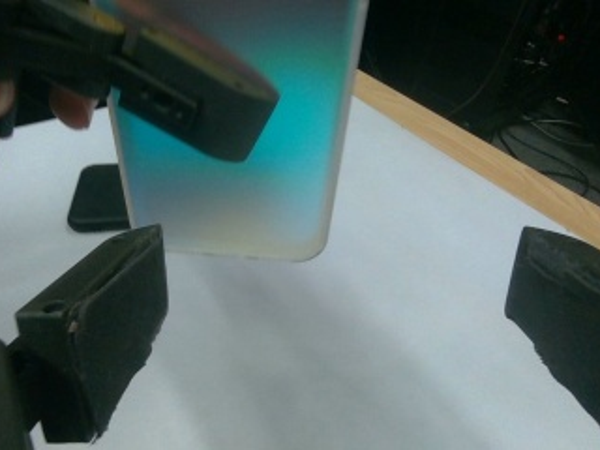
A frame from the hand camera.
Work out how far point 105,199 is from the camera's viewpoint. I need it in metres. Leave out the unit. -> 0.327
What distance separates point 60,299 from the camera? I need it in metres. Leave out the unit. -> 0.062
As seen in the photo, which lies farther from the camera: point 254,400 or point 552,289? -> point 254,400
